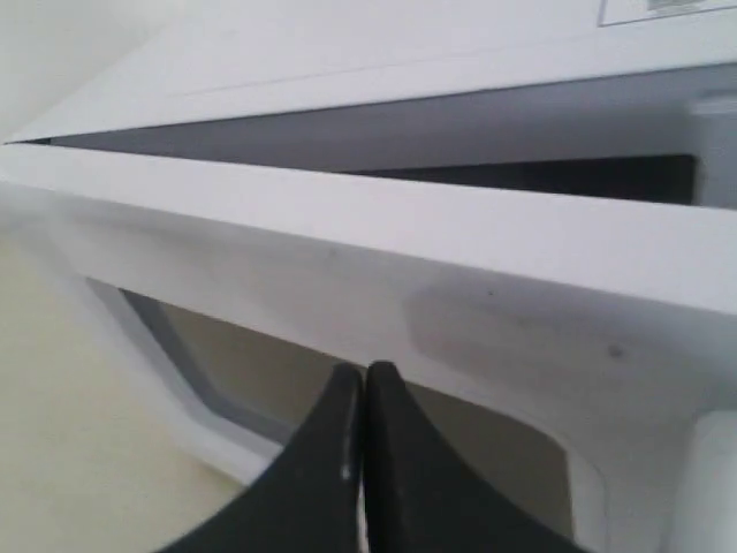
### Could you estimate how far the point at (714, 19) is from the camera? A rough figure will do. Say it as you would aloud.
Seventeen centimetres

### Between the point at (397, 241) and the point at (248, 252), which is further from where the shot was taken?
The point at (248, 252)

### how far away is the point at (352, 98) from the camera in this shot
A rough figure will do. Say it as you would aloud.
Twenty-one centimetres

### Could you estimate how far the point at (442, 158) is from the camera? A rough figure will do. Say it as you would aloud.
Twenty-one centimetres

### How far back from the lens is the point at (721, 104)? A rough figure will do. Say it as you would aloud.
Sixteen centimetres

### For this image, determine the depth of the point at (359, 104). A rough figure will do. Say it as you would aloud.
Twenty-one centimetres

